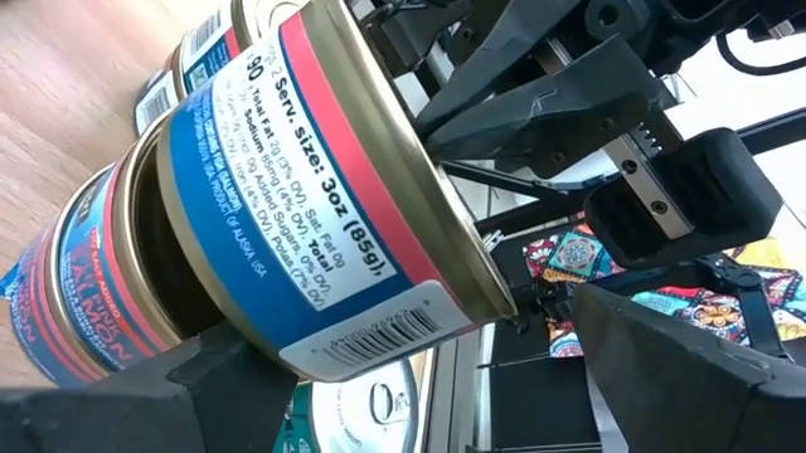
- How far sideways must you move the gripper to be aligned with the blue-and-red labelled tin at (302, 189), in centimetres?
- Around 2.8 centimetres to the left.
